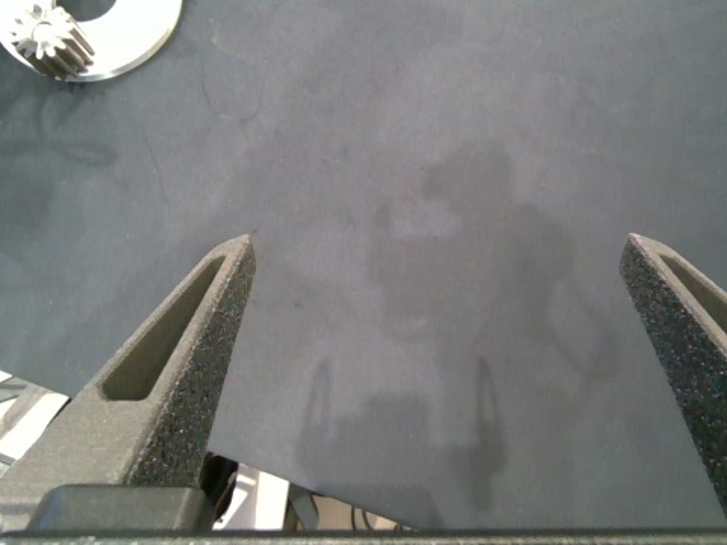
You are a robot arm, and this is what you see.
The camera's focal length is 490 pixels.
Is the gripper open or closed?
The gripper is open.
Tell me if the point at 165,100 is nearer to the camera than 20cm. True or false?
False.
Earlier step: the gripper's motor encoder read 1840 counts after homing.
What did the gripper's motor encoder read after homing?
It read 1840 counts.
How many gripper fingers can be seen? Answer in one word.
Two
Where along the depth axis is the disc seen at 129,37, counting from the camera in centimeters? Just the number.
37.1
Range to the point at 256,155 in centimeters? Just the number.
35.5
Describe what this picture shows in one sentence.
Two gripper fingers are held apart over a dark grey surface with shadows on it, and a small toothed metal gear sits with a shiny pale ring in the top left corner.
